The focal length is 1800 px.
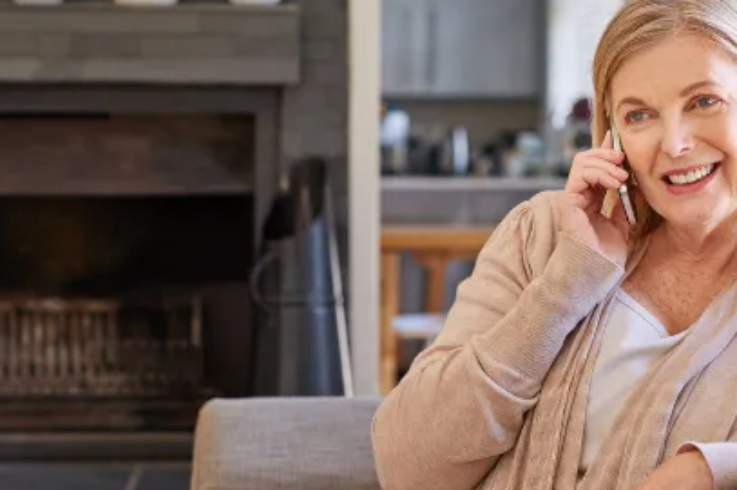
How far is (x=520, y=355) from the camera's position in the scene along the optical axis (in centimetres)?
178

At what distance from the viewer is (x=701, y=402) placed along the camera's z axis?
175 centimetres

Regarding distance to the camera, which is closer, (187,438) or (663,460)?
(663,460)

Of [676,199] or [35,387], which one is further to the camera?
[35,387]

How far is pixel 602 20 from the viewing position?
7456 millimetres

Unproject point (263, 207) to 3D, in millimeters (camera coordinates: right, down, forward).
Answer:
(-223, -80, 3843)

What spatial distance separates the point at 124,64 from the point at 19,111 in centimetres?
26

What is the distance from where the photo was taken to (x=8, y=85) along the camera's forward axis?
12.4ft

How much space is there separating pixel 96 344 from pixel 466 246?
2082 mm

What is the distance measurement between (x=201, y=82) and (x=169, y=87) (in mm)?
86

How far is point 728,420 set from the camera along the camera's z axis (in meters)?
1.73

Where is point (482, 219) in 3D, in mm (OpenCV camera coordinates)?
(424, -94, 6674)

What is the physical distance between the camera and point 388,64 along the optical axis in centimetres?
876

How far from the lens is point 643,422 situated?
5.74 feet

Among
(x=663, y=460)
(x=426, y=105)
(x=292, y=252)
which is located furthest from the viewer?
(x=426, y=105)

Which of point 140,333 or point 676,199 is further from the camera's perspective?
point 140,333

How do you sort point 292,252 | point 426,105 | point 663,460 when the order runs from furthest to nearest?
point 426,105 → point 292,252 → point 663,460

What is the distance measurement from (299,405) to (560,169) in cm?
489

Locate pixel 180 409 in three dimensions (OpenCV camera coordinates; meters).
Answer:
(-0.41, 0.36, 3.95)

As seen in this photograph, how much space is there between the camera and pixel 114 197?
408 cm

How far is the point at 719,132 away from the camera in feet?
5.94

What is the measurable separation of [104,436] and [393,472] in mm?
2109

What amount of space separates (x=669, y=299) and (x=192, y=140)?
213 cm
